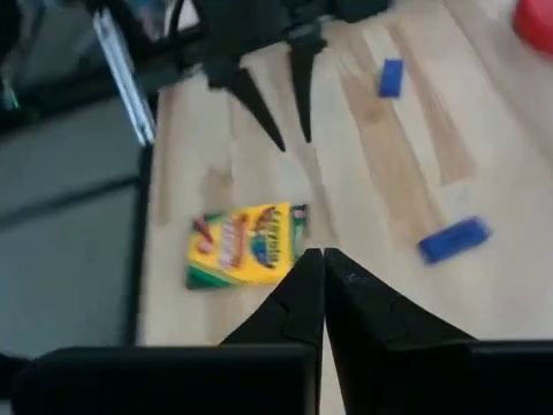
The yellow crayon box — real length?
About 108 millimeters.
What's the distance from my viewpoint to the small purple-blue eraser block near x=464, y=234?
I'd estimate 289 millimeters.
